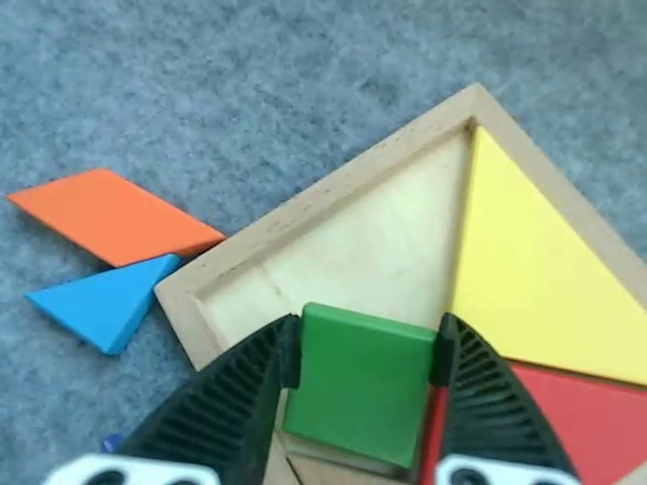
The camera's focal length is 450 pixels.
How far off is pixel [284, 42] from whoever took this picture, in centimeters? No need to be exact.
17cm
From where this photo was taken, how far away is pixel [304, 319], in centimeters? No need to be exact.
12cm
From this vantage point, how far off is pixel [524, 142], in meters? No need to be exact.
0.14m
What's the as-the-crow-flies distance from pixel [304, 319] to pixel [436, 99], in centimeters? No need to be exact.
9cm
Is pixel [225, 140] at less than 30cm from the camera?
yes
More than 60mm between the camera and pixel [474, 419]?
yes
